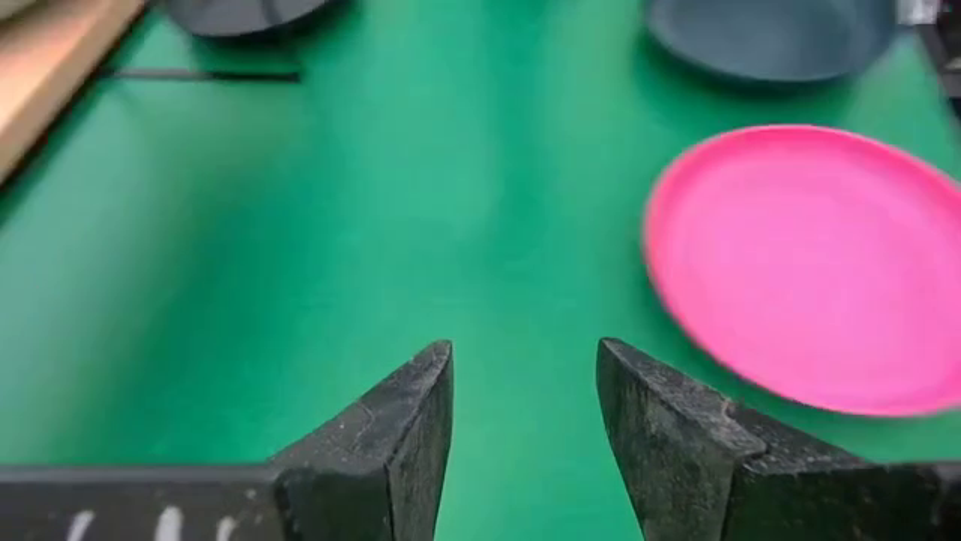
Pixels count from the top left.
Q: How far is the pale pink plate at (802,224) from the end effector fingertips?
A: 296 mm
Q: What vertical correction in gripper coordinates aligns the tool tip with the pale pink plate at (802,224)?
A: 23 mm down
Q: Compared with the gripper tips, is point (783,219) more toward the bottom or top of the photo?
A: top
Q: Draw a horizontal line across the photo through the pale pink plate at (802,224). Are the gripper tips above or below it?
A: below
